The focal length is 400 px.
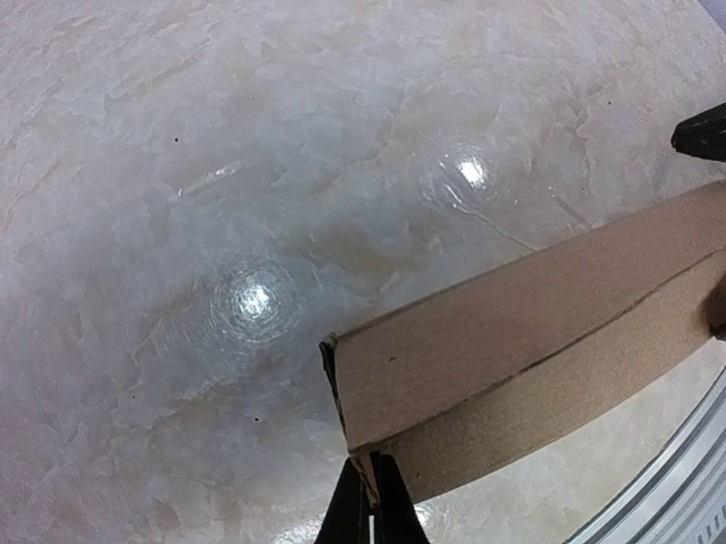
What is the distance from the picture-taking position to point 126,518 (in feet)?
0.542

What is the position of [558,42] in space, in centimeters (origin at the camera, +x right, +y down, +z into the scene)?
(14.7, -17.5, 24.4)

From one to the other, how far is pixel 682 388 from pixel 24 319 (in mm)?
422

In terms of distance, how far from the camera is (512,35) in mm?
240

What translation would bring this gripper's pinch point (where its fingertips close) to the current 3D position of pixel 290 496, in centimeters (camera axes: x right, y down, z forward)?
(-3.8, 6.1, 8.3)

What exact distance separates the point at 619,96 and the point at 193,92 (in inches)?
11.80

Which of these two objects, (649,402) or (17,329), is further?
(649,402)

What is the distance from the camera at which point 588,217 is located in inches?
8.55

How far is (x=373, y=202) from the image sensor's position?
0.681 ft

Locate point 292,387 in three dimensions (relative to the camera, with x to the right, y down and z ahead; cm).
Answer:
(-3.5, 5.5, 18.8)

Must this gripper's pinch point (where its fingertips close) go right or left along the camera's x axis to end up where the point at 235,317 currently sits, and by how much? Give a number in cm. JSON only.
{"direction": "left", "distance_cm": 6.5}

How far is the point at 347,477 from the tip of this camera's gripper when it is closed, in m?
0.016

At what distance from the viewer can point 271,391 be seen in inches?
7.34

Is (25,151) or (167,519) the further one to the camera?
(25,151)

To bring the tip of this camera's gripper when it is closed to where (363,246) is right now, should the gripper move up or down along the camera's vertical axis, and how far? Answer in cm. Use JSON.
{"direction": "up", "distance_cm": 6.4}

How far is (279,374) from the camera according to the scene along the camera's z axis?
188mm

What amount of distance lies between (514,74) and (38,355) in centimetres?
34.8

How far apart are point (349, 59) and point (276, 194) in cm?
10.0

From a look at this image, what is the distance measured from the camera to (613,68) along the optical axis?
245 millimetres

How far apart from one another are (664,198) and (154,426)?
13.83 inches

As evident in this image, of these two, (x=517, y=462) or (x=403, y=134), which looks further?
(x=403, y=134)

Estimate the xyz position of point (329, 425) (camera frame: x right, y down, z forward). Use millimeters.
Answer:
(-17, 74, 185)

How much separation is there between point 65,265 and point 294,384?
0.497 feet

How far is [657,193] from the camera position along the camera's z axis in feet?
0.744

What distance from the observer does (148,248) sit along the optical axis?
0.194 m
